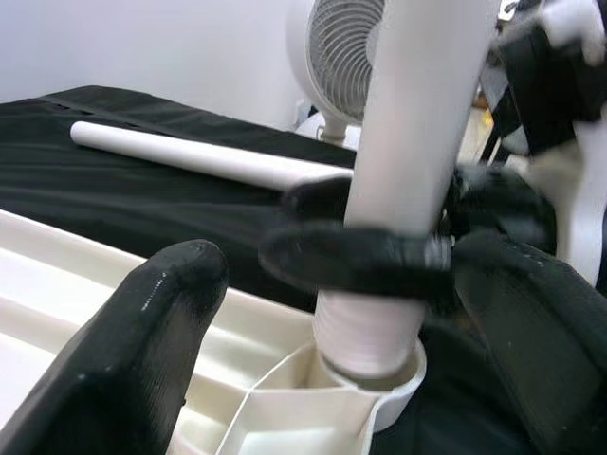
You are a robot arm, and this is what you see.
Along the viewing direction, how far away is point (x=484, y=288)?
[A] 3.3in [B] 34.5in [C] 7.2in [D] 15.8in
[A]
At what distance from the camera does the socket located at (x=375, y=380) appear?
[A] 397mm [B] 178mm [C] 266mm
[B]
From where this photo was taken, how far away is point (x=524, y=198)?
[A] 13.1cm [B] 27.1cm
[A]
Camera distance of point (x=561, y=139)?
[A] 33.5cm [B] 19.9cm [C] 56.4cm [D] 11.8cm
[D]
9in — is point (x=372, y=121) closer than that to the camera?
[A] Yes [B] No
[A]
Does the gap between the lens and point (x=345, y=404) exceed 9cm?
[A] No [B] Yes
[B]
